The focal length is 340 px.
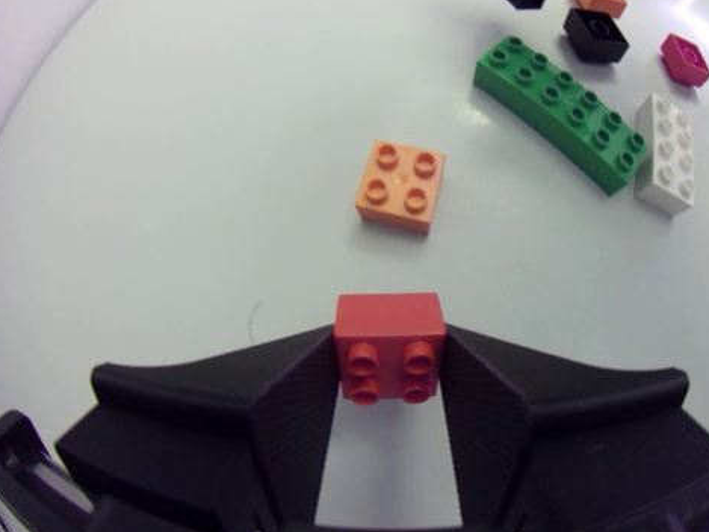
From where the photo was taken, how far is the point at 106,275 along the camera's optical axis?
17.7 centimetres

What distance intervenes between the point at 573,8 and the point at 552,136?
3.81 inches

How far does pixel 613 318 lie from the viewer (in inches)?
4.99

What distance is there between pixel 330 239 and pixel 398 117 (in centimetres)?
7.0

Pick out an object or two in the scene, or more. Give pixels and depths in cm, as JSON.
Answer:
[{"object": "red brick", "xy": [390, 319], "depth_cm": 10.0}]

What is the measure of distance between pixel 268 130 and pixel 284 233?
6.0cm

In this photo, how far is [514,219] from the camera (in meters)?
0.142

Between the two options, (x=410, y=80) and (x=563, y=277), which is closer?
(x=563, y=277)

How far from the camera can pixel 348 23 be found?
17.7 centimetres

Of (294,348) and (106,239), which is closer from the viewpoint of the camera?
(294,348)

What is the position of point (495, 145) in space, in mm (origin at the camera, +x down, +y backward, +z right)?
(-58, -149, 68)

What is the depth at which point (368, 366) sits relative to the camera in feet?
0.321

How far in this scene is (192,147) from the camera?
179 millimetres

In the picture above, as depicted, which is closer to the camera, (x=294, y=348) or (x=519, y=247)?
(x=294, y=348)

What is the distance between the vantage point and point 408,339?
95 mm

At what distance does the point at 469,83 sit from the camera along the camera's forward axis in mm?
157

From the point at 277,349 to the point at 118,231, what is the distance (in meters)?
0.172

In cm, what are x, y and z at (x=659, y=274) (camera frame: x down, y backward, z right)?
(0.8, -12.4, 15.5)
